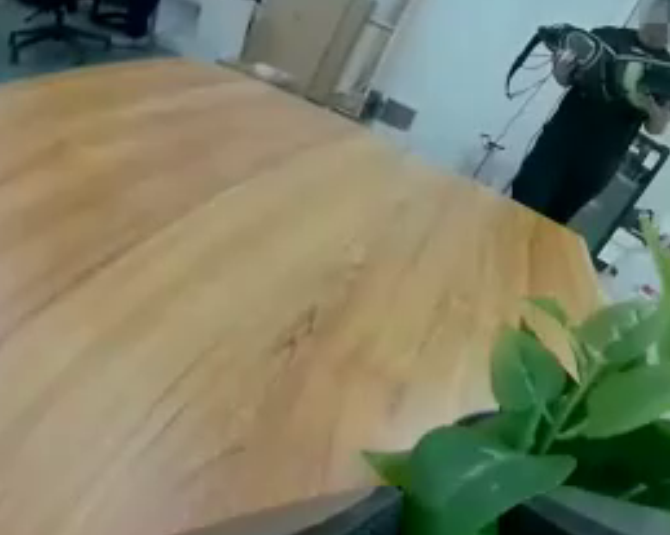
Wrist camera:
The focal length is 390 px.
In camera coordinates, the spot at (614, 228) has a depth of 2.006 m.
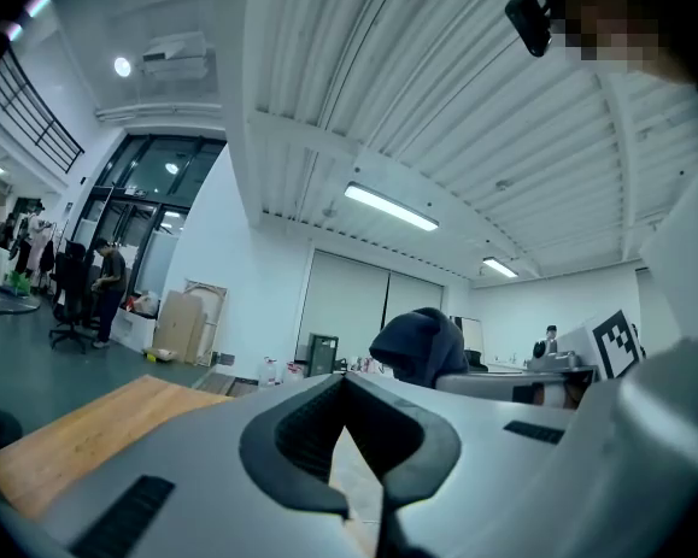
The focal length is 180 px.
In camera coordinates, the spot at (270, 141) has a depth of 1.552 m.
